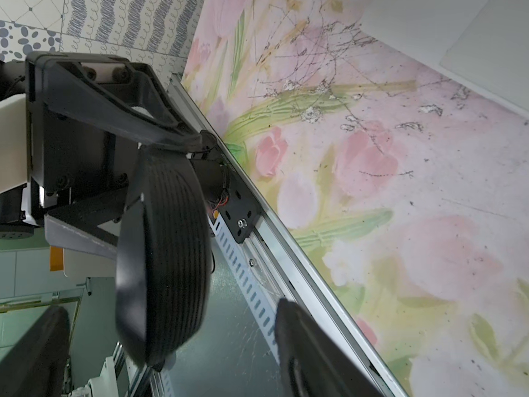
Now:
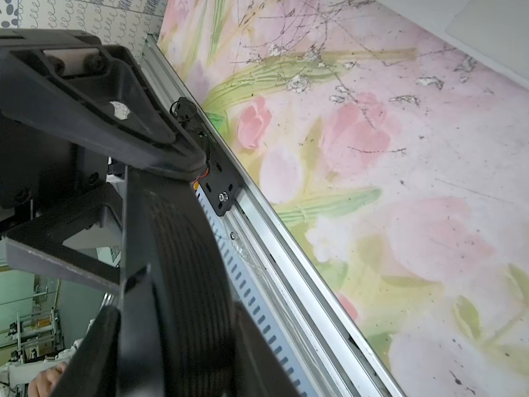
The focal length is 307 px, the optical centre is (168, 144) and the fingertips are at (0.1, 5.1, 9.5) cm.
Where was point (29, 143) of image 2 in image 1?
[69, 140]
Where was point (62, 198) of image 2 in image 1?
[96, 193]
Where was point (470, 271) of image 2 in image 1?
[482, 288]
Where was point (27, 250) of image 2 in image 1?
[62, 225]
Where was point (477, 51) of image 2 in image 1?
[468, 81]
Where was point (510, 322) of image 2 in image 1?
[524, 339]
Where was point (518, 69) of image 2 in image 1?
[506, 96]
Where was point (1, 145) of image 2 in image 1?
[47, 139]
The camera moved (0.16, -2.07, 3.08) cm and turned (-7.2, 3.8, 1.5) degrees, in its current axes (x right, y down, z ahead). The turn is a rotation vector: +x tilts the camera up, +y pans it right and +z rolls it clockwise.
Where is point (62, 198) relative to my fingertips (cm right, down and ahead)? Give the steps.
Same point in image 1: (96, 193)
Lens distortion: small
Corrected for the turn = (96, 193) rotated by (7.2, -3.8, -1.5) degrees = (76, 157)
Shift in y = 157 - 198 = -41 px
Pixels from centre = 157 - 144 = 13 px
Depth = (focal length * move down - pixels from centre * move ahead) / shift = (307 * (-2.07) - 13 * 3.08) / (-41) = (-635.49 - 40.04) / (-41) = -675.53 / (-41) = 16.5 cm
Right of the camera ≈ -5.7 cm
Down from the camera ≈ 2.7 cm
From the fingertips = (right, down, depth) - fingertips = (-5.7, 2.7, 16.5) - (0.1, 5.1, 9.5) = (-5.8, -2.4, 7.0) cm
Between the fingers? no
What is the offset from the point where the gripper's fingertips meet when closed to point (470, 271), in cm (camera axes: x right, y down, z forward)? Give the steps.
Same point in image 1: (482, 288)
Lens distortion: small
Corrected for the turn = (482, 288) rotated by (7.2, -3.8, -1.5) degrees = (433, 229)
Shift in y = 229 - 271 = -42 px
Pixels from centre = 229 - 144 = 85 px
Depth = (focal length * move down - pixels from centre * move ahead) / shift = (307 * (-2.07) - 85 * 3.08) / (-42) = (-635.49 - 261.8) / (-42) = -897.29 / (-42) = 21.4 cm
Right of the camera ≈ 21.2 cm
Down from the camera ≈ 8.3 cm
From the fingertips = (right, down, depth) - fingertips = (21.2, 8.3, 21.4) - (0.1, 5.1, 9.5) = (21.1, 3.2, 11.9) cm
Between the fingers? no
